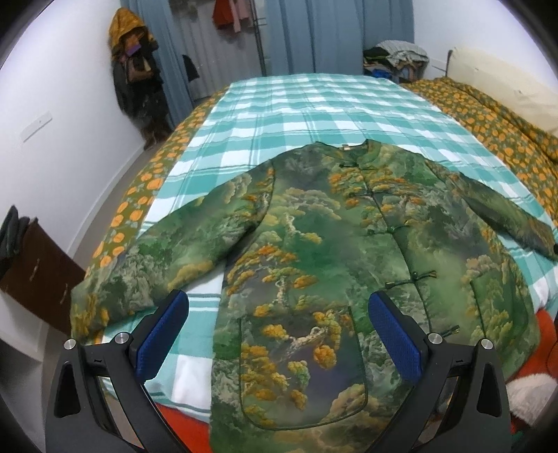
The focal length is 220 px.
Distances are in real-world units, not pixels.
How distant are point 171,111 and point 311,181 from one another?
2.451 metres

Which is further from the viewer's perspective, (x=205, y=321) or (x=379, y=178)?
(x=379, y=178)

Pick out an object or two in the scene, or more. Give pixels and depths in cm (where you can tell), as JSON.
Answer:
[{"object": "dark cabinet", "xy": [35, 271]}, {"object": "teal checked blanket", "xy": [313, 104], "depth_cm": 81.5}, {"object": "green jacket", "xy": [313, 244], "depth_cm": 32.0}]

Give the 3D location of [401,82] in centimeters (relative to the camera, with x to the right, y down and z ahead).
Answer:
(138.1, -164.6, 165.4)

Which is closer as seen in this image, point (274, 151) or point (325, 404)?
point (325, 404)

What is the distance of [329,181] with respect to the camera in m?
0.416

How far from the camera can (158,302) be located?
293 mm

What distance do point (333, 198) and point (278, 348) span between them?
274 millimetres

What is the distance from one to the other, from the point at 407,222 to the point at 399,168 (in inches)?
6.73

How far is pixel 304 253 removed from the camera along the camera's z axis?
1.020ft

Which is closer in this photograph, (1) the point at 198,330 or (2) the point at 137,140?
(1) the point at 198,330

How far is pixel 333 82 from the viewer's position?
1118 mm

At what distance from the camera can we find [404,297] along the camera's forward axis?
0.761 ft

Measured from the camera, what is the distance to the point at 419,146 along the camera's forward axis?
1.785 ft

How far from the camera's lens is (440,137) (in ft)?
1.967

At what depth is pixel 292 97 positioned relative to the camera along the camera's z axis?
0.927 meters

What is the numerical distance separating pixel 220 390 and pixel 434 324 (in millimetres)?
267

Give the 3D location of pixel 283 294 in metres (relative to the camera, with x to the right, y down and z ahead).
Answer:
(0.007, 0.082, 0.267)
